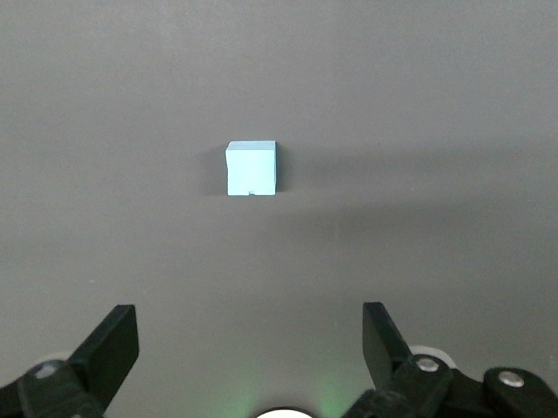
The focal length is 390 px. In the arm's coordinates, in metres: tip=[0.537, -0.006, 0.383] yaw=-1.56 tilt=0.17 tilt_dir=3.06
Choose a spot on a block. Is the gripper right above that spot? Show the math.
Block: pixel (249, 158)
Where the gripper would land: (271, 164)
Offset right in the picture ≈ -0.027 m
Offset up in the picture ≈ 0.007 m
Picture right, in the arm's axes = (cos(yaw), sin(yaw)) = (cos(-1.56), sin(-1.56)) = (0.011, -1.000)
Picture up, in the arm's axes = (-sin(yaw), cos(yaw)) = (1.000, 0.011)
Move = offset right × picture right + offset up × picture up = -0.027 × (0.011, -1.000) + 0.007 × (1.000, 0.011) = (0.007, 0.027) m
New position = tip + move = (0.537, -0.006) + (0.007, 0.027) = (0.544, 0.021) m
Distance to move = √(0.007² + 0.027²) = 0.028 m
Lined up (within 0.02 m)? 0.028 ≥ 0.02, so no
